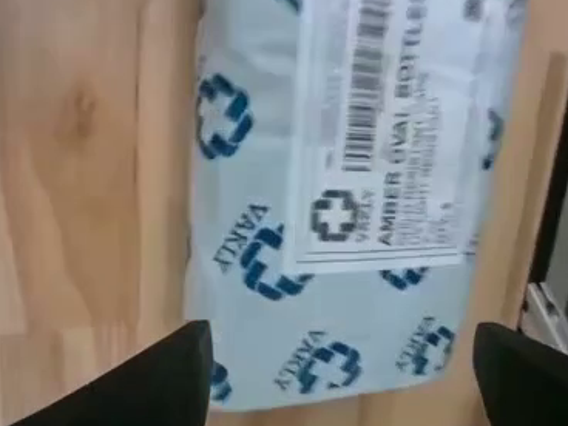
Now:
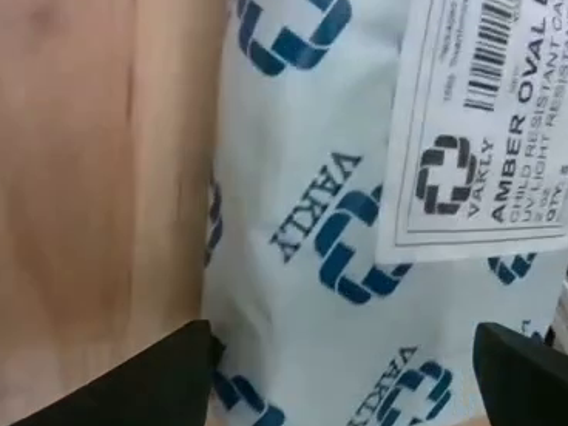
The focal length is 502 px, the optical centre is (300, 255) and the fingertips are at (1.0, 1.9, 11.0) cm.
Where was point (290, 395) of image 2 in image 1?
[229, 358]
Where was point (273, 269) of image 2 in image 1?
[214, 276]
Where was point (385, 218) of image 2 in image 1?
[287, 244]
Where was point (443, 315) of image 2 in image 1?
[346, 310]
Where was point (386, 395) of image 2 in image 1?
[303, 364]
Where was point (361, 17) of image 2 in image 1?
[262, 123]
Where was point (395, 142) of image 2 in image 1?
[291, 197]
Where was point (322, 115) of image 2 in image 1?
[240, 182]
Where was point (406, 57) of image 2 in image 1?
[294, 145]
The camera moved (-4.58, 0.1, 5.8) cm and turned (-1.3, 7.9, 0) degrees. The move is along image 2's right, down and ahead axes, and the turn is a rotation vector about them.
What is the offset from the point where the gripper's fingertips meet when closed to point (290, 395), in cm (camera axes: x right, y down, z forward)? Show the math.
In image 1: (229, 358)
Lens distortion: small
Corrected for the turn = (229, 358) rotated by (1.3, -7.9, 0) degrees = (157, 349)
Parallax in x = 157 - 290 = -133 px
Pixels from centre = 157 - 300 = -143 px
Depth = (focal length * move right - pixels from centre * move ahead) / parallax = (502 * (-4.58) - (-143) * 5.8) / (-133) = (-2299.16 - (-829.4)) / (-133) = -1469.76 / (-133) = 11.1 cm
Right of the camera = (x - centre x) * depth / focal length = (290 - 300) * 11.1 / 502 = -0.2 cm
Down from the camera = (y - centre y) * depth / focal length = (395 - 255) * 11.1 / 502 = 3.1 cm
Offset = (right, down, depth) - fingertips = (-0.2, 3.1, 11.1) - (1.0, 1.9, 11.0) = (-1.2, 1.2, 0.1) cm
If I closed now, would that point be between the fingertips? maybe
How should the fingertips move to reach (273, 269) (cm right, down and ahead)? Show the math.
In image 1: (214, 276)
Lens distortion: small
Corrected for the turn = (214, 276) rotated by (1.3, -7.9, 0) degrees = (141, 265)
Parallax in x = 141 - 273 = -132 px
Pixels from centre = 141 - 300 = -159 px
Depth = (focal length * move right - pixels from centre * move ahead) / parallax = (502 * (-4.58) - (-159) * 5.8) / (-132) = (-2299.16 - (-922.2)) / (-132) = -1376.96 / (-132) = 10.4 cm
Right of the camera = (x - centre x) * depth / focal length = (273 - 300) * 10.4 / 502 = -0.6 cm
Down from the camera = (y - centre y) * depth / focal length = (269 - 255) * 10.4 / 502 = 0.3 cm
Offset = (right, down, depth) - fingertips = (-0.6, 0.3, 10.4) - (1.0, 1.9, 11.0) = (-1.6, -1.6, -0.6) cm
If I closed now, would that point be between the fingertips? maybe
